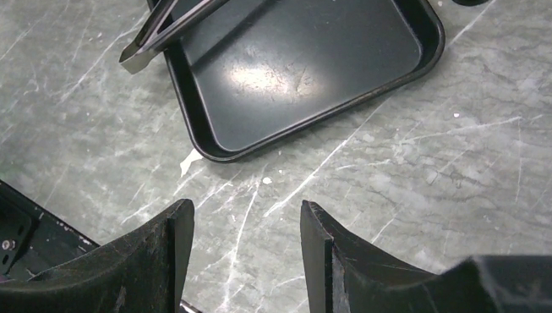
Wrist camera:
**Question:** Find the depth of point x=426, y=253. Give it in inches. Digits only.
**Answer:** 11.6

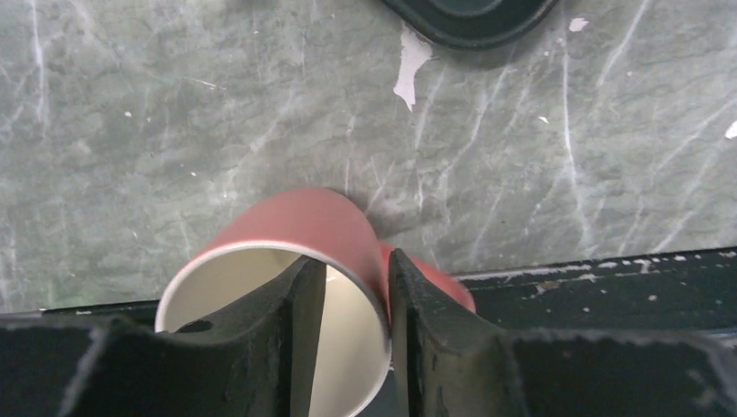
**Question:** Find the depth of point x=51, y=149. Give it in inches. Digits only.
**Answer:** 8.6

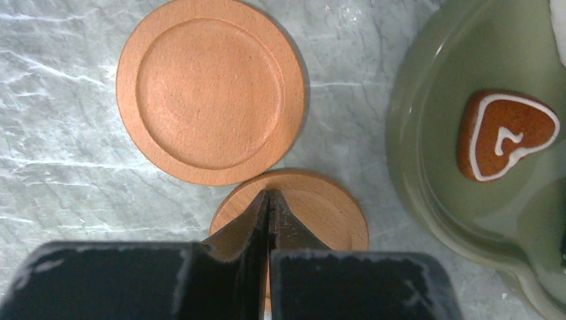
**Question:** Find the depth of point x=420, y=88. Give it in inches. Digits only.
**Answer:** 5.3

